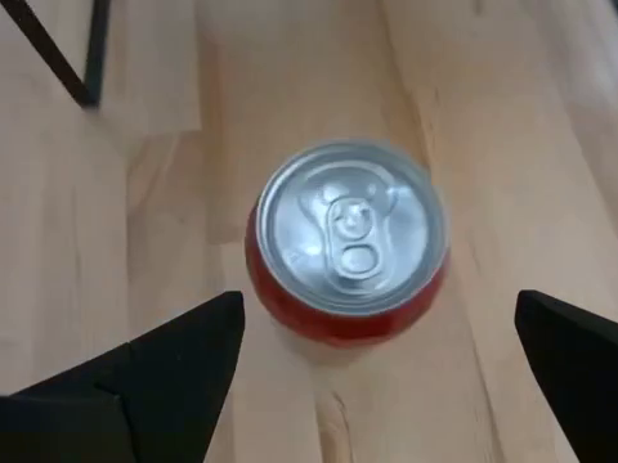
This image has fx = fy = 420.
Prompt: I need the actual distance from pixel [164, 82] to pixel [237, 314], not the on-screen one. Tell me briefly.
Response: Somewhere around 23.6 cm.

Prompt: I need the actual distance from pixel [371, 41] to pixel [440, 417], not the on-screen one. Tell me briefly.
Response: Somewhere around 25.7 cm.

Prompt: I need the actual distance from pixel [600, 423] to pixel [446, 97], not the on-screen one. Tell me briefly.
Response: Somewhere around 25.7 cm.

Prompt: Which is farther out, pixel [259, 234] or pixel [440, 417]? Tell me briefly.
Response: The more distant is pixel [440, 417].

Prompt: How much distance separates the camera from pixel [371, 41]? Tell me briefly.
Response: Its depth is about 30.5 cm.

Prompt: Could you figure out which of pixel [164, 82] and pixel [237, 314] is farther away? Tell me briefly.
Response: Pixel [164, 82] is deeper.

